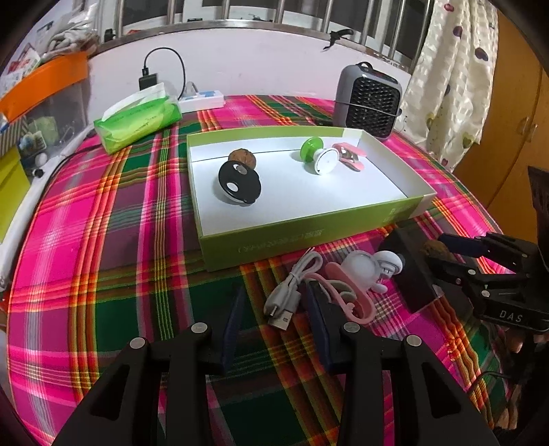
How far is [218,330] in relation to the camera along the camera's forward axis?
0.250ft

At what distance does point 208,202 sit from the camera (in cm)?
17.5

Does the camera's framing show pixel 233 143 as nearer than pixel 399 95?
Yes

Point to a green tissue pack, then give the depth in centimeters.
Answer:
[137, 120], 23.7 centimeters

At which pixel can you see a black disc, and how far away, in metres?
(240,183), 0.171 metres

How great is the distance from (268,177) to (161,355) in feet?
0.599

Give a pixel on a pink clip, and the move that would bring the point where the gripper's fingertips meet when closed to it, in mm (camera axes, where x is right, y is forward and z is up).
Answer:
(350, 154), offset (93, 105, 131)

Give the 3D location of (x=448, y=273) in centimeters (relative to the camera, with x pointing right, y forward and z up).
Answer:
(13.3, 11.8, -3.1)

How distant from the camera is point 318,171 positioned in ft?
0.714

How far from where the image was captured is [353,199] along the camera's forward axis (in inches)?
8.00

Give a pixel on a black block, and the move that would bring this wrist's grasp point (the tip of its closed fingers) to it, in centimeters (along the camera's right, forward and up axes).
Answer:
(408,267), offset (9.9, 0.2, 0.9)

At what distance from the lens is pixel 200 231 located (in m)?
0.110

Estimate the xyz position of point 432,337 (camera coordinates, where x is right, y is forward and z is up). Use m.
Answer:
(0.121, 0.113, -0.080)

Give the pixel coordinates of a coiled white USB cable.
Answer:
(291, 284)

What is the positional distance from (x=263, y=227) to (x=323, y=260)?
0.060 meters

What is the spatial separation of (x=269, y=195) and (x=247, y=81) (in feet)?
1.487

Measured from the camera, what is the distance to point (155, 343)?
66mm

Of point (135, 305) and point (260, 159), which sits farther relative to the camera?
point (260, 159)

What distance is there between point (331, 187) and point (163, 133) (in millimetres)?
260

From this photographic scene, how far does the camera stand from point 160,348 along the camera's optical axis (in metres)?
0.065

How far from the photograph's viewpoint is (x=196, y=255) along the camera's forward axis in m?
0.142

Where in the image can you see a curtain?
[456, 68]

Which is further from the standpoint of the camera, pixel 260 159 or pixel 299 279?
pixel 260 159
